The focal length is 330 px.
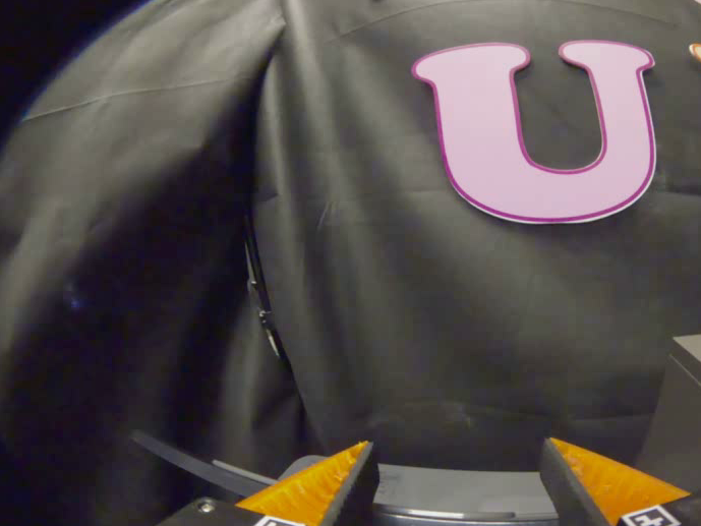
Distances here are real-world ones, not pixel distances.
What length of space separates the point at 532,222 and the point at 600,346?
0.192m

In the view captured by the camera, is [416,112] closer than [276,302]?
Yes

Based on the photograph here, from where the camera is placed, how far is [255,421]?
441mm

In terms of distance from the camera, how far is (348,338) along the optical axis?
442 millimetres

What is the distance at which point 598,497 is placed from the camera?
5.9 centimetres

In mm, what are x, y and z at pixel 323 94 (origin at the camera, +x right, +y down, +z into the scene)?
(-63, -281, 432)

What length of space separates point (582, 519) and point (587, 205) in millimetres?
345

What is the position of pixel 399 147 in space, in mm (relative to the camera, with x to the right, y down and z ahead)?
(50, -167, 394)

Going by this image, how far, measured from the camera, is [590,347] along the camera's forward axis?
0.303 meters

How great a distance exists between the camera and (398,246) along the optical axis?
403 millimetres

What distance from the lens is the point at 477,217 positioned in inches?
14.18

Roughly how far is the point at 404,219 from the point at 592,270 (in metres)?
0.233

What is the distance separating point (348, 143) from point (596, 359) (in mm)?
447

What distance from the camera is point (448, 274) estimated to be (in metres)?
0.377

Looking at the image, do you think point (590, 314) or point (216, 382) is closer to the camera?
point (590, 314)

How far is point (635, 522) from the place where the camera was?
0.113ft
